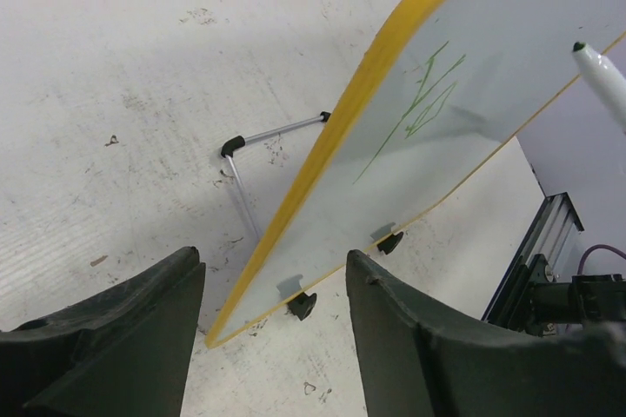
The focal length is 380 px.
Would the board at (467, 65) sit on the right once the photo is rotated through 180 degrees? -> No.
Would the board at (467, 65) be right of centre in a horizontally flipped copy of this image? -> No.
